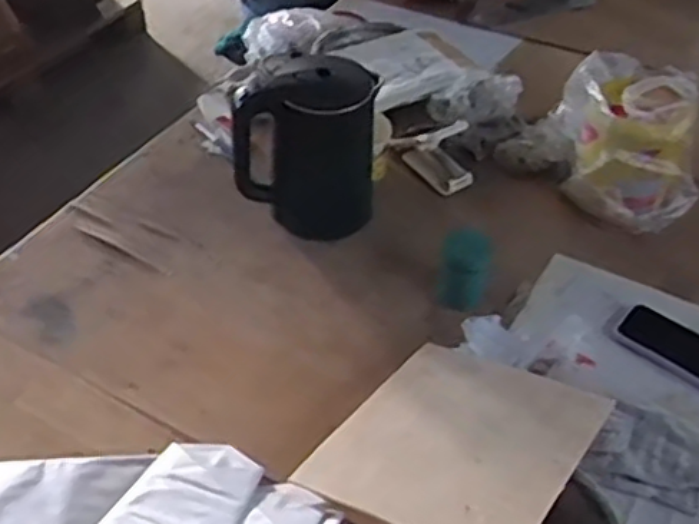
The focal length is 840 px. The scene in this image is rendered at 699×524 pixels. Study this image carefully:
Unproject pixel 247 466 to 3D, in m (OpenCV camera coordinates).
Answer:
(-0.106, 0.211, 0.872)

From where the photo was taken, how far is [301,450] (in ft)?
3.125

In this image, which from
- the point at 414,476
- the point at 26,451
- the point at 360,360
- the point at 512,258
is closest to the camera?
the point at 414,476

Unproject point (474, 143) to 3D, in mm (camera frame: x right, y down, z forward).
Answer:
(207, -195, 1381)

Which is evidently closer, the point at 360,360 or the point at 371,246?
the point at 360,360

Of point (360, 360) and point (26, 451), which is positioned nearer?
point (26, 451)

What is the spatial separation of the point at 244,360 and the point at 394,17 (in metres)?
0.883

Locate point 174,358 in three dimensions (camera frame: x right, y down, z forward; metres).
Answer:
(-0.220, 0.122, 1.063)

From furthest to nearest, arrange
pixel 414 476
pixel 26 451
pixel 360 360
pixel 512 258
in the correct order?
pixel 512 258 → pixel 360 360 → pixel 26 451 → pixel 414 476

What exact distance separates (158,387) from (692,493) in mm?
625

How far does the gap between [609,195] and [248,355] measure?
21.95 inches

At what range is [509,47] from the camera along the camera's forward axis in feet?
5.209

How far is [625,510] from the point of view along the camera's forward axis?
891 mm

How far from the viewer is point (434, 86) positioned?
1.384 m

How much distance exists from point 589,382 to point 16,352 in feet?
2.312

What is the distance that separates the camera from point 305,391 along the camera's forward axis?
102.7cm

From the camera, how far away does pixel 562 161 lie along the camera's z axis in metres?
1.323

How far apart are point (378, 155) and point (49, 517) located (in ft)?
2.364

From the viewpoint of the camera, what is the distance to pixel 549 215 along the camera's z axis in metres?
1.225

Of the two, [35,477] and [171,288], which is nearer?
[35,477]

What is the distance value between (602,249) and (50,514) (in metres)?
0.790

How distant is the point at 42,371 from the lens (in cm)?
104.2

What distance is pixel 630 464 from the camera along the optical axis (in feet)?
2.996
